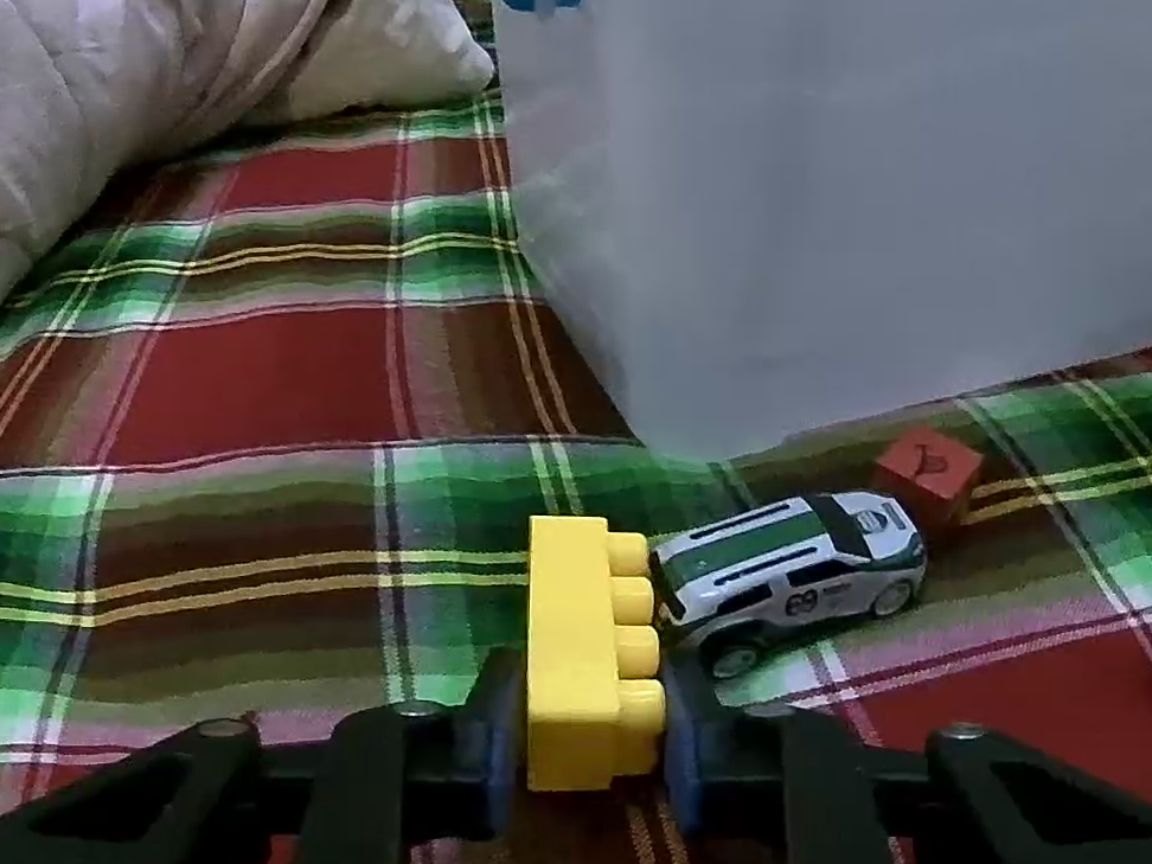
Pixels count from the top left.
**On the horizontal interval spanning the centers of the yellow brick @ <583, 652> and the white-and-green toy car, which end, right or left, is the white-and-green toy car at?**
Right

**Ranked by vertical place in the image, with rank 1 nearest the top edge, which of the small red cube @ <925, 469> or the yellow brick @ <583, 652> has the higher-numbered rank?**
The yellow brick

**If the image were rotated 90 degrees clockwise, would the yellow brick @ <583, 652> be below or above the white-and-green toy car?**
Above

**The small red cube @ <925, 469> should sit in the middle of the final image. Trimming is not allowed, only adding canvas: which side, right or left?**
Right

